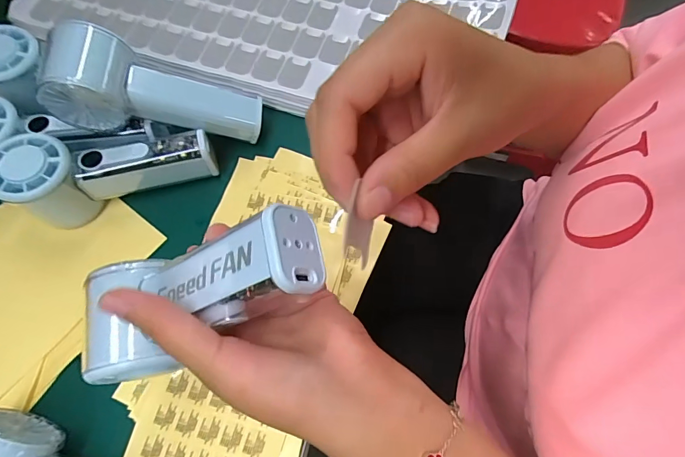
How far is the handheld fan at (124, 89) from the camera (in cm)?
32.1
